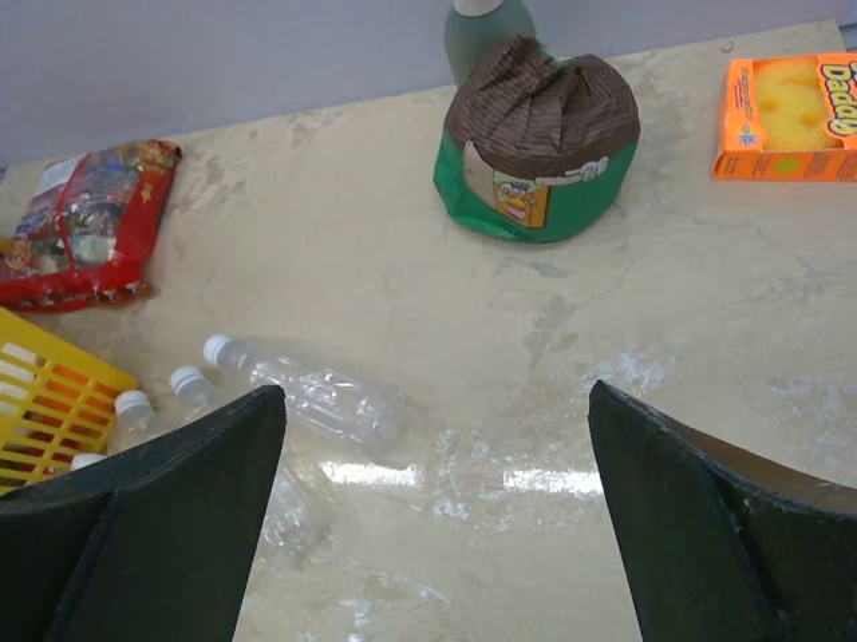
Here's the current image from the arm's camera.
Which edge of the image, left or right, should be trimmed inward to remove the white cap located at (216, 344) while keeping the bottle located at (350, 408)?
left
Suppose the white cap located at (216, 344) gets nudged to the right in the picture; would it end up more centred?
yes
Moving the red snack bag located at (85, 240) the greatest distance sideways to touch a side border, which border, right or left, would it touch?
right
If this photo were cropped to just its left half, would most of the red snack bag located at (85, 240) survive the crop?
yes
